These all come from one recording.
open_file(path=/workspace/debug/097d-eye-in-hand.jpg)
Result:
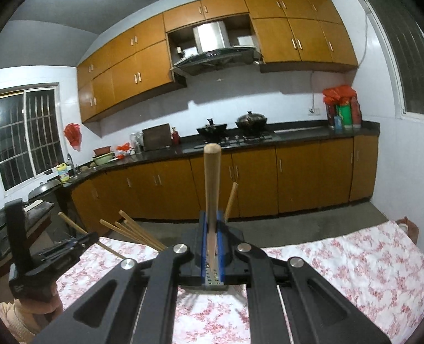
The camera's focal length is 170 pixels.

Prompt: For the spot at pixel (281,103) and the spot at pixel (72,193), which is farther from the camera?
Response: spot at pixel (281,103)

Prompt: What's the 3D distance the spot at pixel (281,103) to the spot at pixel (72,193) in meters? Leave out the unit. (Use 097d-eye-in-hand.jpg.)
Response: 2.5

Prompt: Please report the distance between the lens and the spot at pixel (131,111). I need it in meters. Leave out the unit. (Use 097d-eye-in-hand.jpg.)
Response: 2.1

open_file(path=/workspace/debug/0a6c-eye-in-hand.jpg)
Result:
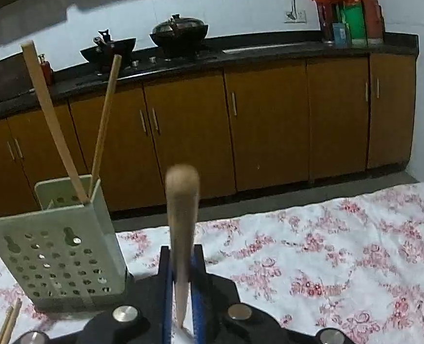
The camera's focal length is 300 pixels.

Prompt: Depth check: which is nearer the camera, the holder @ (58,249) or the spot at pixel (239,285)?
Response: holder @ (58,249)

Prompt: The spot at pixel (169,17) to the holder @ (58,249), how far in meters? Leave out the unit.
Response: 1.8

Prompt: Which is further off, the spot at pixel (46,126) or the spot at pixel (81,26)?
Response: spot at pixel (81,26)

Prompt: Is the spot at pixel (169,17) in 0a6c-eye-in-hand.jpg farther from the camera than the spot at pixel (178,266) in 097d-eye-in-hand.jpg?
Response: yes

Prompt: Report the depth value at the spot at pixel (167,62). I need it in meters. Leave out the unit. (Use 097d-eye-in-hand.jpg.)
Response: 1.4

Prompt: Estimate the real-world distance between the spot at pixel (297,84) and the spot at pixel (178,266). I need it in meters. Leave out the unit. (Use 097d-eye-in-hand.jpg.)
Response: 2.1

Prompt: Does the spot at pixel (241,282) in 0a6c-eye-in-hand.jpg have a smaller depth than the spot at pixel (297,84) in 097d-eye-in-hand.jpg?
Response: yes

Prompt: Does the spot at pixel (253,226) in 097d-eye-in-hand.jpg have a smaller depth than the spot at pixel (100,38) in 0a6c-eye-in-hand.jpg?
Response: no

